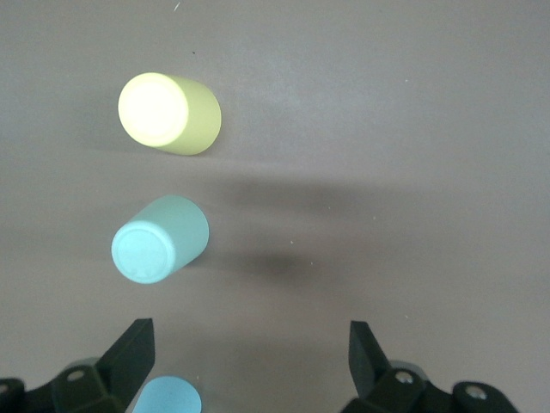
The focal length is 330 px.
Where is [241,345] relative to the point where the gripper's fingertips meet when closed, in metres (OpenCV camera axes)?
(-0.030, 0.100, 0.222)

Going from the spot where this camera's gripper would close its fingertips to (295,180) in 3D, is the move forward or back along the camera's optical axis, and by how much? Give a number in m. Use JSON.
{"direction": "forward", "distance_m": 0.183}

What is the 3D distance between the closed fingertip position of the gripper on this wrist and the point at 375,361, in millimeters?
67

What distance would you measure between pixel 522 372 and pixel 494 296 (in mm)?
102

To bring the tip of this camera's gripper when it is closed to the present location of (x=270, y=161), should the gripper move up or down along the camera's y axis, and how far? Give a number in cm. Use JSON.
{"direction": "up", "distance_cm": 10.8}

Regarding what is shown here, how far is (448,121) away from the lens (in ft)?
1.08

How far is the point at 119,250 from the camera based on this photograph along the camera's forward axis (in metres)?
0.28

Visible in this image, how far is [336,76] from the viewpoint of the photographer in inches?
12.84

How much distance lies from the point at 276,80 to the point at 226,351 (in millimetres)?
306

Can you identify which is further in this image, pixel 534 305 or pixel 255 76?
pixel 534 305

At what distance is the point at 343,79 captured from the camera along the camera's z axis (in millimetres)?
326

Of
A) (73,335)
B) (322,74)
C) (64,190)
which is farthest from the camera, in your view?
(73,335)

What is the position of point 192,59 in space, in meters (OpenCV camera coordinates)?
(-0.084, -0.147, 0.328)

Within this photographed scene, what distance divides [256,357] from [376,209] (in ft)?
0.72

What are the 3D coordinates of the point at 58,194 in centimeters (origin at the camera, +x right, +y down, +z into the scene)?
(-23.8, -1.4, 36.0)

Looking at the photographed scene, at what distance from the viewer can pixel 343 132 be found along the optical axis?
1.102 ft

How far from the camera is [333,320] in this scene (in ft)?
1.23

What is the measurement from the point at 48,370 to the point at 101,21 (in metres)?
0.40

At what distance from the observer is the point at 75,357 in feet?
1.30

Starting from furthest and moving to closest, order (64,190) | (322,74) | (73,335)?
(73,335)
(64,190)
(322,74)

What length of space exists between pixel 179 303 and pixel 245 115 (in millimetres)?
221

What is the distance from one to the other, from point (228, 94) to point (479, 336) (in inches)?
15.08

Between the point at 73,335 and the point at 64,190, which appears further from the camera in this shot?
the point at 73,335

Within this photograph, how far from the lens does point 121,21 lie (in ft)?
1.06

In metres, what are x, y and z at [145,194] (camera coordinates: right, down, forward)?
(-0.141, -0.015, 0.356)

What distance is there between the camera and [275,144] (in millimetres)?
341

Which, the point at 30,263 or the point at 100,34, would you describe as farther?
the point at 30,263
